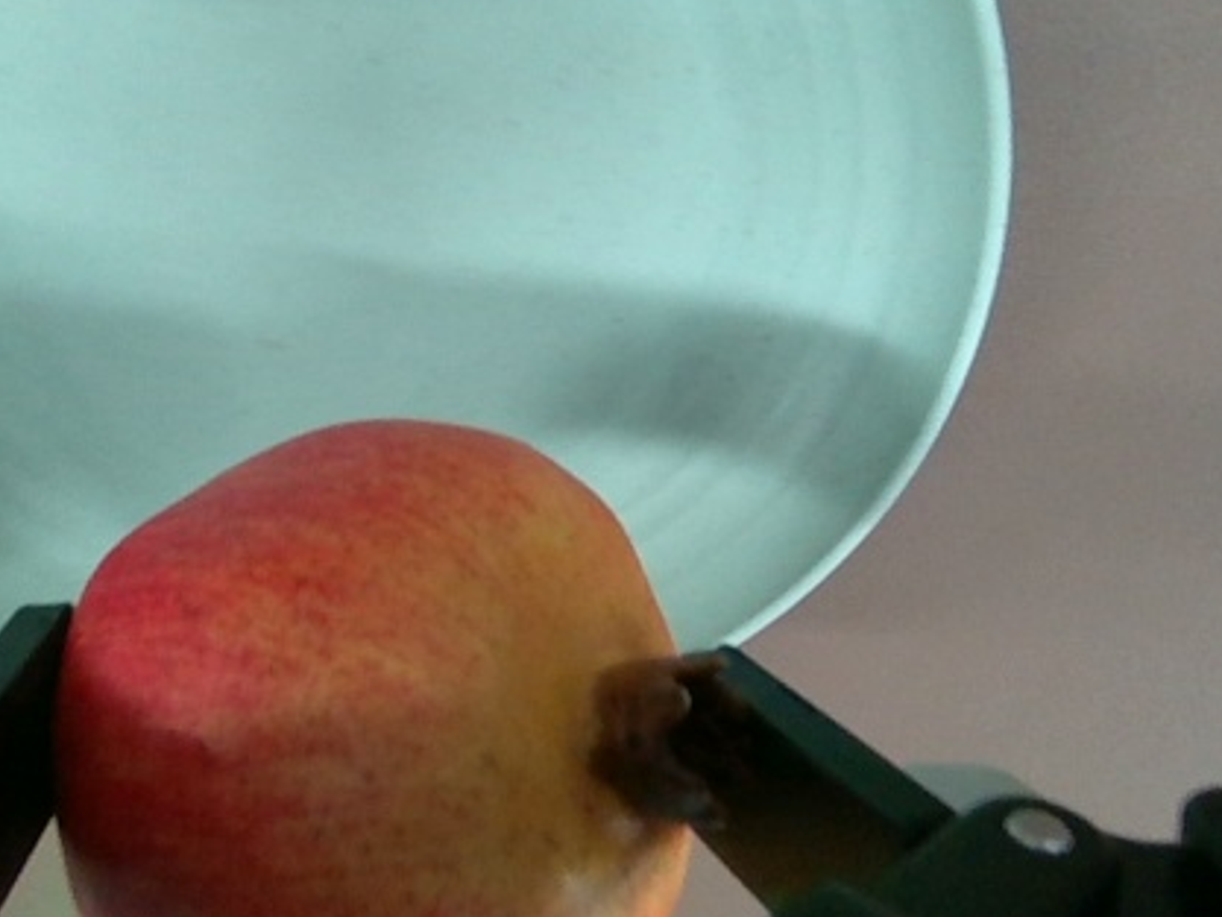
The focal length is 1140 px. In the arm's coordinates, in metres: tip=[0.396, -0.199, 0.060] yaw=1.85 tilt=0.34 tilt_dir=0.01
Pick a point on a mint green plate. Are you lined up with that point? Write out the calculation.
Mint green plate: pixel (145, 39)
Spot straight below the gripper: (434, 491)
Error right in the image ≈ -0.044 m
Error up in the image ≈ 0.086 m
Image right, in the arm's axes = (cos(yaw), sin(yaw)) = (cos(1.85), sin(1.85)) = (-0.276, 0.961)
Image up, in the arm's axes = (-sin(yaw), cos(yaw)) = (-0.961, -0.276)
Move = error right * image right + error up * image up = -0.044 * (-0.276, 0.961) + 0.086 * (-0.961, -0.276) = (-0.071, -0.066) m
New position = tip + move = (0.396, -0.199) + (-0.071, -0.066) = (0.325, -0.265) m
Distance to move = sqrt((-0.071)^2 + (-0.066)^2) = 0.097 m
Lined up (within 0.02 m)? 0.097 >= 0.02, so no
